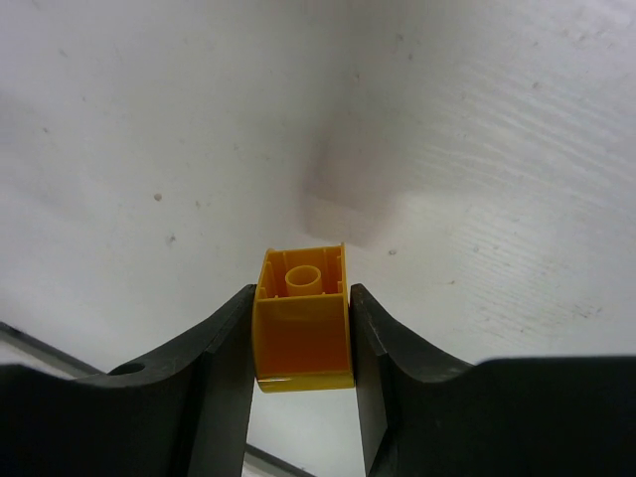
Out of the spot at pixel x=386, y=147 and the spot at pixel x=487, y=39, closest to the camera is the spot at pixel x=487, y=39.
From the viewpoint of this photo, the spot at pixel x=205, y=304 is 253 mm away.
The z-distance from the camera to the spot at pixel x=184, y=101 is 180 mm.
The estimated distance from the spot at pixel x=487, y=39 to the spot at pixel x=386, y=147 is 53 mm.
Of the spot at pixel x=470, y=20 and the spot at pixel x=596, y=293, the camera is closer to the spot at pixel x=470, y=20.
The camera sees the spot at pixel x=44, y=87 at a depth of 197 mm.
